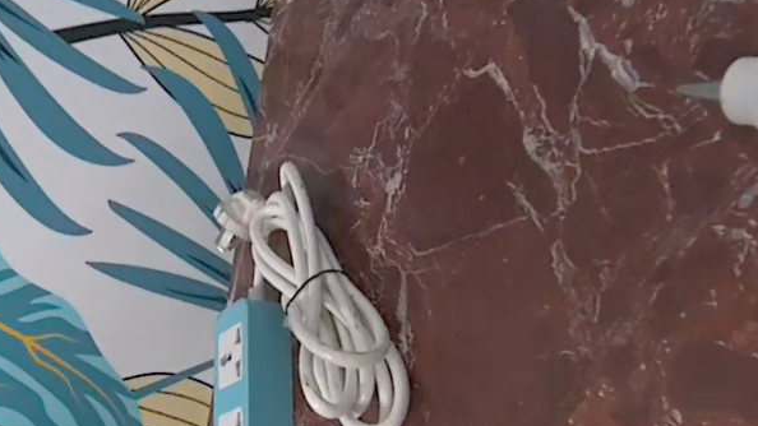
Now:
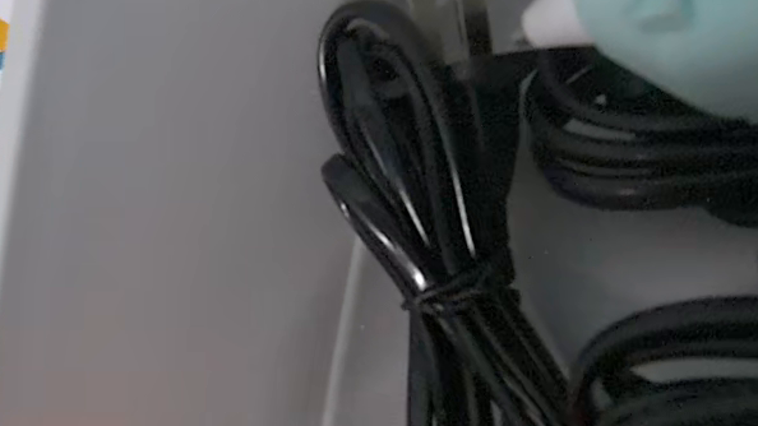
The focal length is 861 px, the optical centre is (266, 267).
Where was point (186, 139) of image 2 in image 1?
out of view
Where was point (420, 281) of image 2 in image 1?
out of view
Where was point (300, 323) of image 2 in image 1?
out of view
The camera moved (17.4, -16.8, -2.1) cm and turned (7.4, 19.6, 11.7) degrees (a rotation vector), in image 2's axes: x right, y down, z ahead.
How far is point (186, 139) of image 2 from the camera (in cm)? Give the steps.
Match in image 1: out of view, so can't triangulate
Depth by eye ≈ 15.0 cm
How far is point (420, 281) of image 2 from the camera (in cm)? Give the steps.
Match in image 1: out of view, so can't triangulate
Depth by eye ≈ 15.1 cm
